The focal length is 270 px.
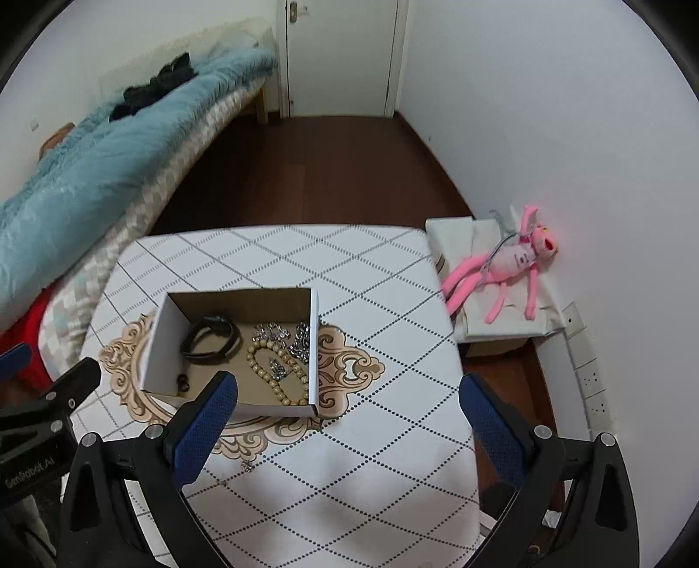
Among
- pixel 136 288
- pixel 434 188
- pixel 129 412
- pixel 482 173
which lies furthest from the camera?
pixel 434 188

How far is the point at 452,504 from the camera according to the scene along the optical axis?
0.210 metres

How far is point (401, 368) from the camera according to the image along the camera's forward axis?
0.987ft

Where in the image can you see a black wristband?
(212, 339)

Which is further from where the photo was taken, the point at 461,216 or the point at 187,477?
the point at 461,216

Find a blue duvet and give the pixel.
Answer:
[88, 149]

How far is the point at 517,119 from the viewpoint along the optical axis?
2.012ft

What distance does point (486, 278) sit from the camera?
69.6 centimetres

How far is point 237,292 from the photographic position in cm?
26.9

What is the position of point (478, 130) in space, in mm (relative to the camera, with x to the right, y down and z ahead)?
(543, -689, 863)

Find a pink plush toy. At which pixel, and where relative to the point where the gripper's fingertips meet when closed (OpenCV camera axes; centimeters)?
(516, 267), offset (47.2, -12.0, 51.8)

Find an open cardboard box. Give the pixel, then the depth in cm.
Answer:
(157,345), 23.3 cm

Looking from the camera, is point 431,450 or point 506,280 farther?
point 506,280

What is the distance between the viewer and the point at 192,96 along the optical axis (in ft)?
2.175

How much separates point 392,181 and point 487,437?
139.0 cm

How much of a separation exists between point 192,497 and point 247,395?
145 mm

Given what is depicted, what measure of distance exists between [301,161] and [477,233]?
3.495 feet

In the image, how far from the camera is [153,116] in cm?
49.2

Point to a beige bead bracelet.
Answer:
(267, 372)

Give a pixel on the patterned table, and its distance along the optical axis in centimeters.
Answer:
(371, 459), 24.2 centimeters

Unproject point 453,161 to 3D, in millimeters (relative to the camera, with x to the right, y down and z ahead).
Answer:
(527, -672, 1149)

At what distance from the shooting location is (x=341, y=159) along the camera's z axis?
1.395m

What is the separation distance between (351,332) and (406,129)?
1.903 m
